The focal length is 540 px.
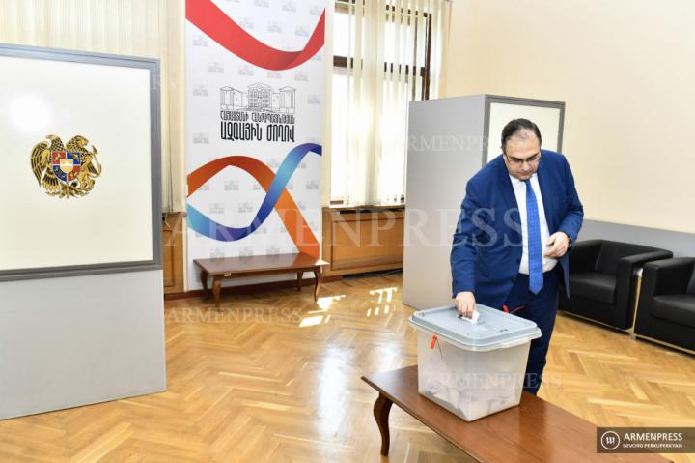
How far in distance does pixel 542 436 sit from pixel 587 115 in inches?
177

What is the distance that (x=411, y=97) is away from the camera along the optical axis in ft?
22.4

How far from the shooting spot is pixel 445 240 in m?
4.93

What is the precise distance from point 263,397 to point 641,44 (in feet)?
15.5

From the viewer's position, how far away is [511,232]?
243cm

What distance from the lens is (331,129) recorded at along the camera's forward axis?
625cm

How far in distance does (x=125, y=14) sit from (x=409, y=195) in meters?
3.12

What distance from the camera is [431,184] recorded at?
5.05m

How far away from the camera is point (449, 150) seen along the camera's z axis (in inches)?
189

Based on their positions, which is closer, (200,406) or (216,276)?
(200,406)

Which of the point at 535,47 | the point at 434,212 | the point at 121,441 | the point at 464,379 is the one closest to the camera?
the point at 464,379

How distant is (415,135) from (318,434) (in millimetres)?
3076

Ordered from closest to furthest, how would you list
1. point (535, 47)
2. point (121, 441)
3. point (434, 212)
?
point (121, 441) → point (434, 212) → point (535, 47)

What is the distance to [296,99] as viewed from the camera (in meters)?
5.93

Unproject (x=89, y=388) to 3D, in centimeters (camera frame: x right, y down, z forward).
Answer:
(-155, 94, 324)

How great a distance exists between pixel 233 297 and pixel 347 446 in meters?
3.13

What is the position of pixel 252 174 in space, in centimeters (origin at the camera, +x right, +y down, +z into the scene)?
(-101, -60, 575)

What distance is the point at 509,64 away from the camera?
6.70 metres

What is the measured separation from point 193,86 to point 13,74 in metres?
2.61

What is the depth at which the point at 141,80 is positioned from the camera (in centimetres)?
312

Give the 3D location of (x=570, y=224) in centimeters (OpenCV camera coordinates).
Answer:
(103, -3, 249)

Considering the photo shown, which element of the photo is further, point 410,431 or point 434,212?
point 434,212
